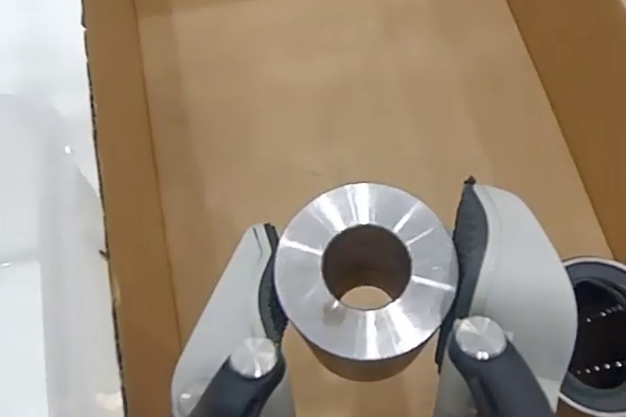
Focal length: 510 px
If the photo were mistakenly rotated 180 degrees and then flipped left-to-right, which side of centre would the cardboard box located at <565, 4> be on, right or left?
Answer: right
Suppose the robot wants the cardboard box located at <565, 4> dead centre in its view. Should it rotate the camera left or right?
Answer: right
